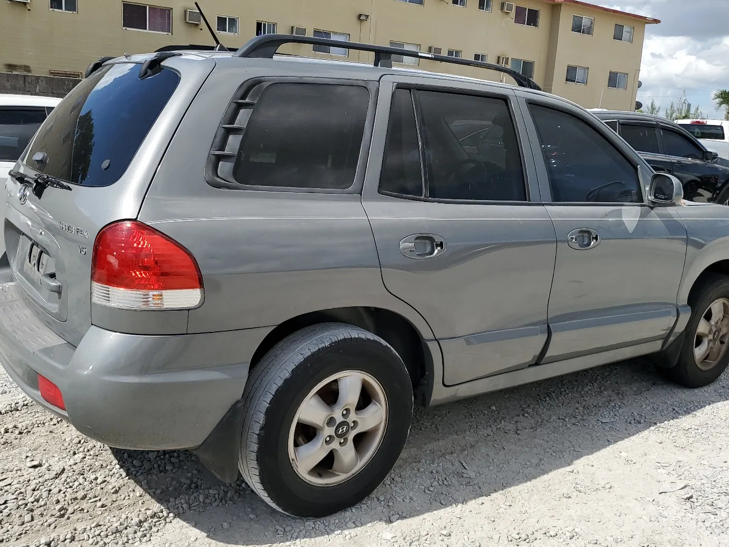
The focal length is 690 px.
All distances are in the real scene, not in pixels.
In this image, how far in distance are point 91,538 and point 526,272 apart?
216cm

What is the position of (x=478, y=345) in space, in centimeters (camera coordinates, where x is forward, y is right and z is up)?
(315, 53, -33)

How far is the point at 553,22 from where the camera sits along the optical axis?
108 feet

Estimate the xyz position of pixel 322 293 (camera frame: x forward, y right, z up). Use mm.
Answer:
(2626, -160, -78)

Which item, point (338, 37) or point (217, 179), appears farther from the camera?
point (338, 37)

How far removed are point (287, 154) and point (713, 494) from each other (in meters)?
2.48

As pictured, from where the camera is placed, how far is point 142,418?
236cm

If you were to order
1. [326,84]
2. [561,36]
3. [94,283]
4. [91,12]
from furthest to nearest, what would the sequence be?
[561,36] > [91,12] > [326,84] > [94,283]

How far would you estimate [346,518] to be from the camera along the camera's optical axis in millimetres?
2866

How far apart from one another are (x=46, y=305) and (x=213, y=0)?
23885mm

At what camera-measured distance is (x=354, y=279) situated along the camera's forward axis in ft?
8.83

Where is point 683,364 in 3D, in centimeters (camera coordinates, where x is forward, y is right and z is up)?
(432, 202, -58)

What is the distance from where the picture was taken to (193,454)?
3.32 m

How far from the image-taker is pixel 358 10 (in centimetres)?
2709

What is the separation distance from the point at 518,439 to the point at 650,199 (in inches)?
60.8

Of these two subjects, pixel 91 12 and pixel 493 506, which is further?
pixel 91 12

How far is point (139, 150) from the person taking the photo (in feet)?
8.11

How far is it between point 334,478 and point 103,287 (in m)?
1.19

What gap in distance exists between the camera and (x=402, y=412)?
2.92 meters

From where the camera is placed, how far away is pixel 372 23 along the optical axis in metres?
27.6

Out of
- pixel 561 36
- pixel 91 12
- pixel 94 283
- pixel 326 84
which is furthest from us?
pixel 561 36

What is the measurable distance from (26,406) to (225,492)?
4.51 feet

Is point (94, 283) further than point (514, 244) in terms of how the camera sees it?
No
